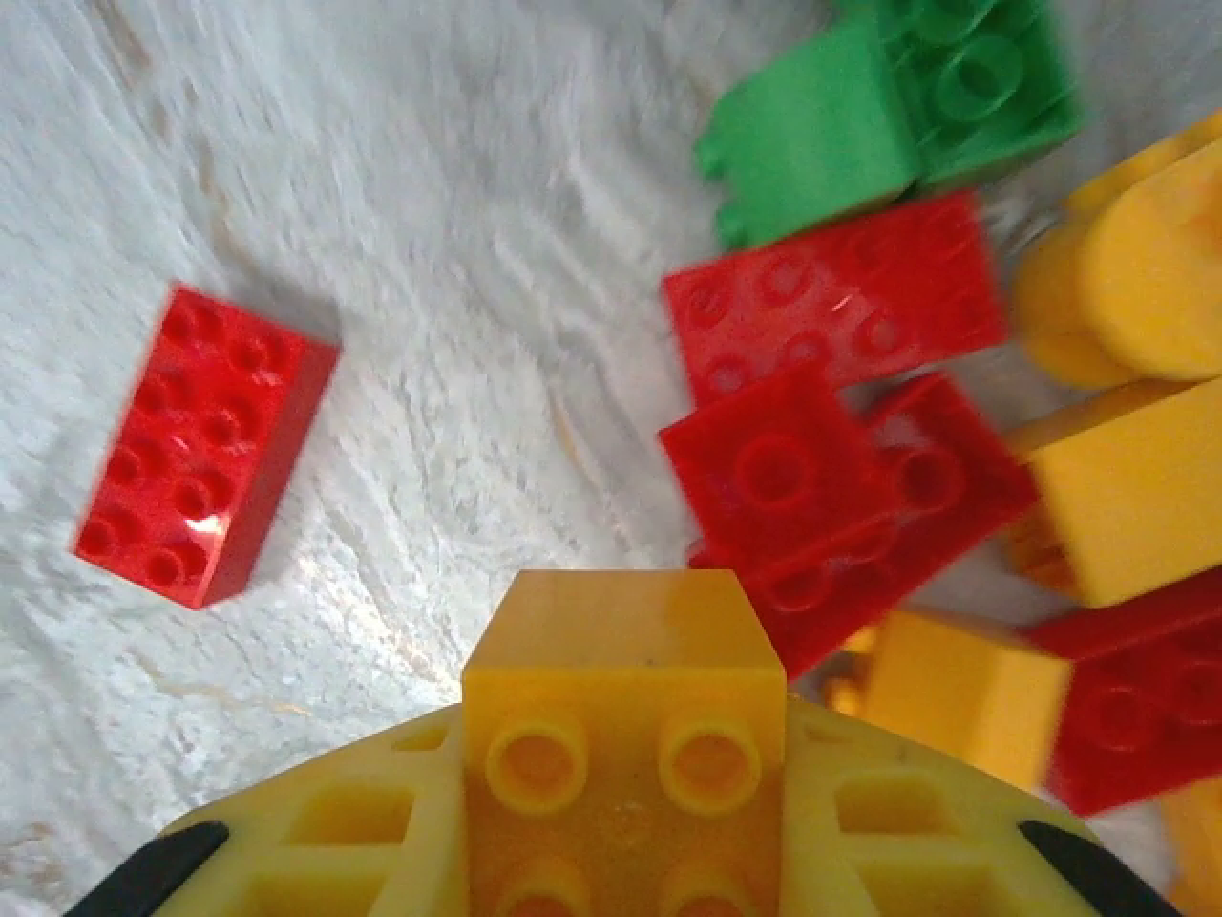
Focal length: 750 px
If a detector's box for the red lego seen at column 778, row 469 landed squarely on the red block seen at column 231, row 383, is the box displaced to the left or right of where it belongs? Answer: left
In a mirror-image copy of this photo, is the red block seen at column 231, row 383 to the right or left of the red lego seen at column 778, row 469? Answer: right
